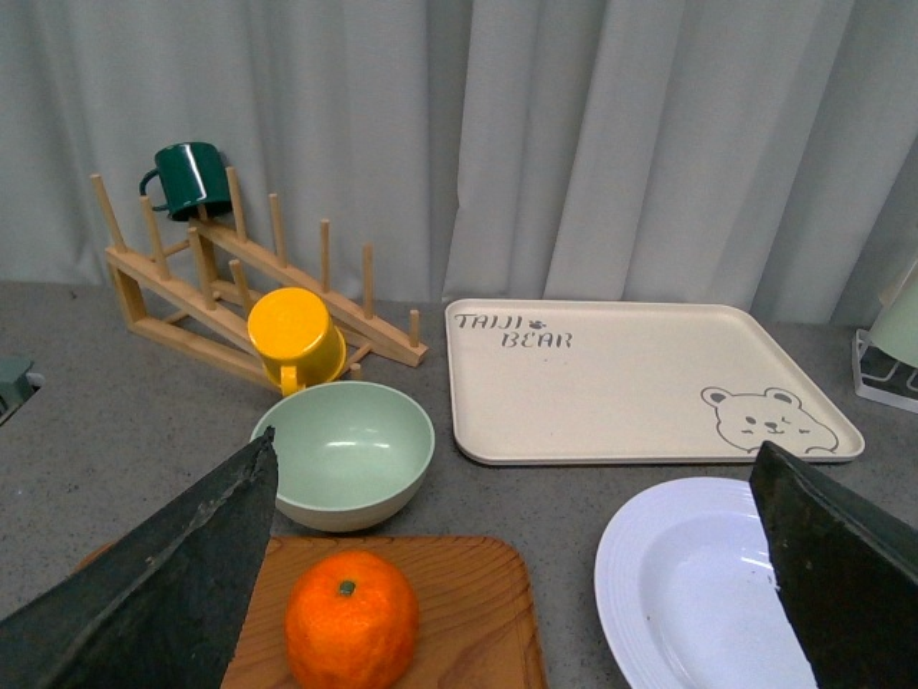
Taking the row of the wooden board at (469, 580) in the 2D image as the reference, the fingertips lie above it.
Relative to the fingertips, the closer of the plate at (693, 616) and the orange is the orange.
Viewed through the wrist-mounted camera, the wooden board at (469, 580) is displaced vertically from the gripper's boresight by 26.1cm down.
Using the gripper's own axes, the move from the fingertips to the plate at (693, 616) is 14.8cm right, 27.7cm down and 16.3cm forward.
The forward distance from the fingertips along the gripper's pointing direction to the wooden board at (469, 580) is 18.0cm.
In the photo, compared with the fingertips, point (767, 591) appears lower.
